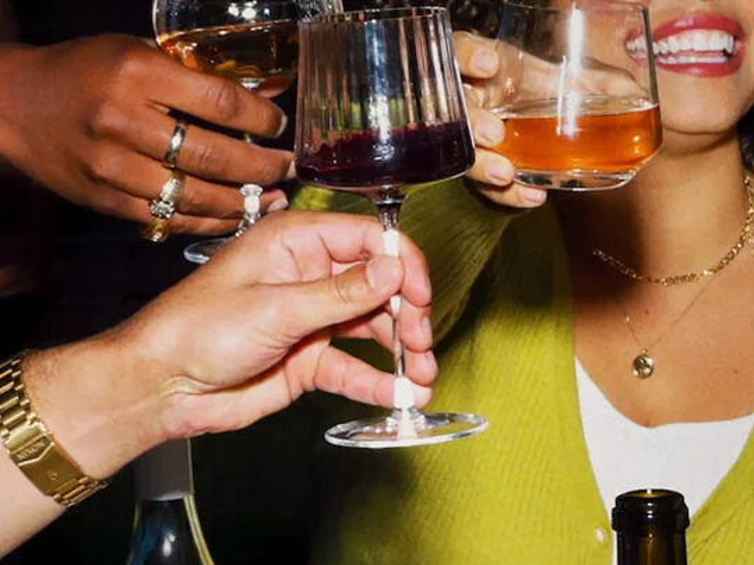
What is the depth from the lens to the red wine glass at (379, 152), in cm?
175.9
